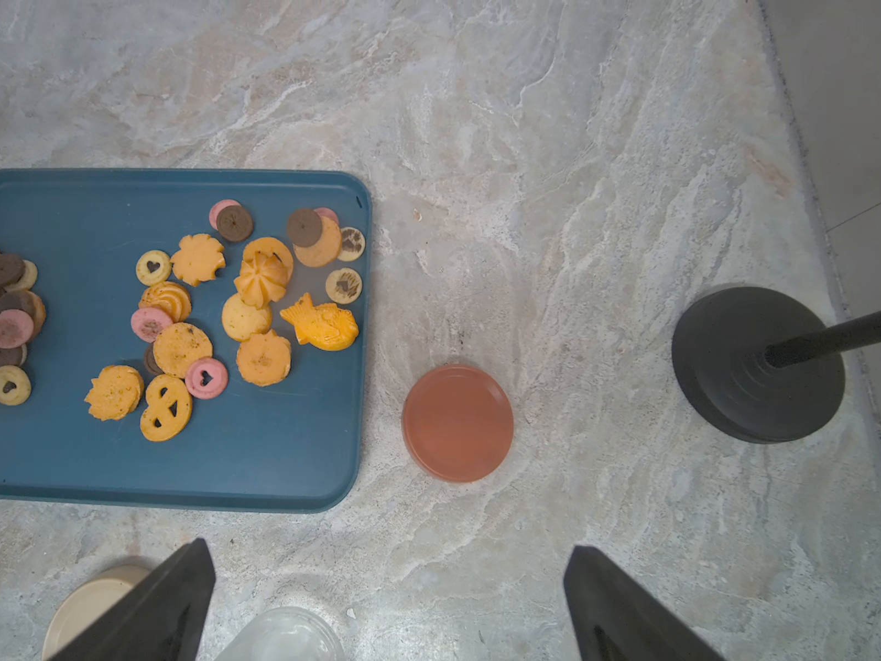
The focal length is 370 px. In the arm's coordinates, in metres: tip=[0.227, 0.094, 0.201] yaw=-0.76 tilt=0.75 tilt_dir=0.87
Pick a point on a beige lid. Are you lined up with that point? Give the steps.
Beige lid: pixel (97, 595)
Spot straight below the gripper: (403, 500)
Error right in the picture: about -0.223 m
Error up in the picture: about -0.063 m
Picture right, in the arm's axes = (cos(yaw), sin(yaw)) = (cos(-0.76), sin(-0.76)) = (0.725, -0.689)
Picture up, in the arm's axes = (-sin(yaw), cos(yaw)) = (0.689, 0.725)
Move = error right * picture right + error up * picture up = -0.223 * (0.725, -0.689) + (-0.063) * (0.689, 0.725) = (-0.205, 0.108) m
New position = tip + move = (0.227, 0.094) + (-0.205, 0.108) = (0.022, 0.202) m
Distance to move = sqrt((-0.205)^2 + 0.108^2) = 0.232 m
Lined up (within 0.02 m)? 0.232 >= 0.02, so no
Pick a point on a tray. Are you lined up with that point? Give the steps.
Tray: pixel (266, 450)
Spot straight below the gripper: (403, 500)
Error right in the picture: about -0.108 m
Error up in the picture: about 0.034 m
Picture right, in the arm's axes = (cos(yaw), sin(yaw)) = (cos(-0.76), sin(-0.76)) = (0.725, -0.689)
Picture up, in the arm's axes = (-sin(yaw), cos(yaw)) = (0.689, 0.725)
Move = error right * picture right + error up * picture up = -0.108 * (0.725, -0.689) + 0.034 * (0.689, 0.725) = (-0.055, 0.099) m
New position = tip + move = (0.227, 0.094) + (-0.055, 0.099) = (0.172, 0.193) m
Distance to move = sqrt((-0.055)^2 + 0.099^2) = 0.113 m
Lined up (within 0.02 m)? 0.113 >= 0.02, so no
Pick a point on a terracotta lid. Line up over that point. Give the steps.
Terracotta lid: pixel (456, 407)
Spot straight below the gripper: (403, 500)
Error right in the picture: about 0.041 m
Error up in the picture: about 0.063 m
Picture right, in the arm's axes = (cos(yaw), sin(yaw)) = (cos(-0.76), sin(-0.76)) = (0.725, -0.689)
Picture up, in the arm's axes = (-sin(yaw), cos(yaw)) = (0.689, 0.725)
Move = error right * picture right + error up * picture up = 0.041 * (0.725, -0.689) + 0.063 * (0.689, 0.725) = (0.073, 0.017) m
New position = tip + move = (0.227, 0.094) + (0.073, 0.017) = (0.300, 0.111) m
Distance to move = sqrt(0.073^2 + 0.017^2) = 0.075 m
Lined up to begin with (within 0.02 m)? 0.075 >= 0.02, so no
